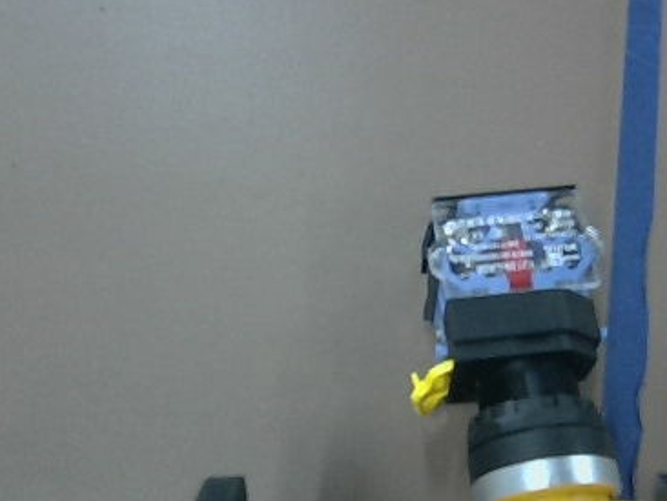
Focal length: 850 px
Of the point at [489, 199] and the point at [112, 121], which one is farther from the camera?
the point at [112, 121]
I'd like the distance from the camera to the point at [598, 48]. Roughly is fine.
234 millimetres
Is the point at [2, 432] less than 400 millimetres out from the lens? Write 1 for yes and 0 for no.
1
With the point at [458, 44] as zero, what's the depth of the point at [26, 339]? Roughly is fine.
-32 millimetres
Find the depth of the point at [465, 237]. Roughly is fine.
179 millimetres
